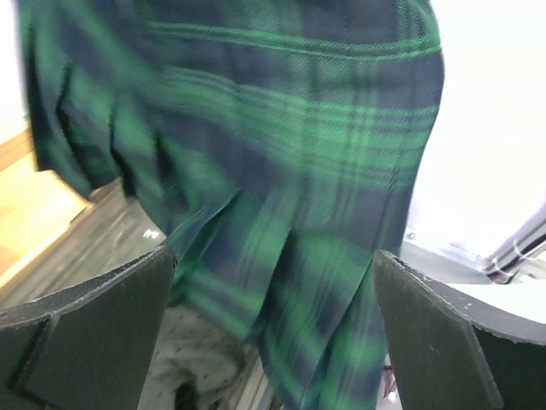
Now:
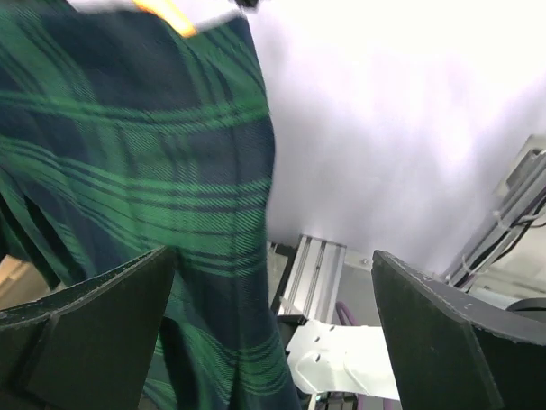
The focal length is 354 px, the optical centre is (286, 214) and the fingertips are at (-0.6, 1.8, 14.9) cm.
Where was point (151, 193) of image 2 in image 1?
[331, 114]
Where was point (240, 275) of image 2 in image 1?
[398, 186]
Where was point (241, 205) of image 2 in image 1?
[413, 126]
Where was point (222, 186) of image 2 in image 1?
[399, 110]
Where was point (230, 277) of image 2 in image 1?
[388, 188]
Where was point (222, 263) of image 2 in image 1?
[385, 176]
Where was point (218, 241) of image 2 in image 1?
[386, 156]
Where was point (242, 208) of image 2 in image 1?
[414, 129]
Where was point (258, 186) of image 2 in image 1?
[431, 111]
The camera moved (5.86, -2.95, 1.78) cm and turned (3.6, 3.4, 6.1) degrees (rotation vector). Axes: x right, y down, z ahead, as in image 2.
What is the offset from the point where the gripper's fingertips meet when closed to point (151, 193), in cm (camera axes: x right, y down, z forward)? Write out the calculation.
Match in image 1: (331, 114)
Lens distortion: small
With the camera's turn undone = (331, 114) rotated by (-3.6, -3.4, -6.1) degrees = (300, 135)
Disparity in x = 300 - 151 = 149 px
Pixels from centre = 300 - 286 = 14 px
Depth = (focal length * move right - pixels from centre * move ahead) / disparity = (354 * 5.86 - 14 * 1.78) / 149 = (2074.44 - 24.92) / 149 = 2049.52 / 149 = 13.8 cm
Right of the camera = (x - centre x) * depth / focal length = (151 - 286) * 13.8 / 354 = -5.3 cm
Down from the camera = (y - centre y) * depth / focal length = (193 - 214) * 13.8 / 354 = -0.8 cm
From the fingertips = (right, down, depth) - fingertips = (-5.3, -0.8, 13.8) - (-0.6, 1.8, 14.9) = (-4.7, -2.6, -1.1) cm
Between the fingers? no
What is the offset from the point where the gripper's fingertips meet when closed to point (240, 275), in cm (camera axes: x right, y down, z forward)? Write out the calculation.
Match in image 1: (398, 186)
Lens distortion: small
With the camera's turn undone = (398, 186) rotated by (-3.6, -3.4, -6.1) degrees = (373, 198)
Disparity in x = 373 - 240 = 133 px
Pixels from centre = 373 - 286 = 87 px
Depth = (focal length * move right - pixels from centre * move ahead) / disparity = (354 * 5.86 - 87 * 1.78) / 133 = (2074.44 - 154.86) / 133 = 1919.58 / 133 = 14.4 cm
Right of the camera = (x - centre x) * depth / focal length = (240 - 286) * 14.4 / 354 = -1.9 cm
Down from the camera = (y - centre y) * depth / focal length = (275 - 214) * 14.4 / 354 = 2.5 cm
From the fingertips = (right, down, depth) - fingertips = (-1.9, 2.5, 14.4) - (-0.6, 1.8, 14.9) = (-1.3, 0.7, -0.5) cm
Between the fingers? yes
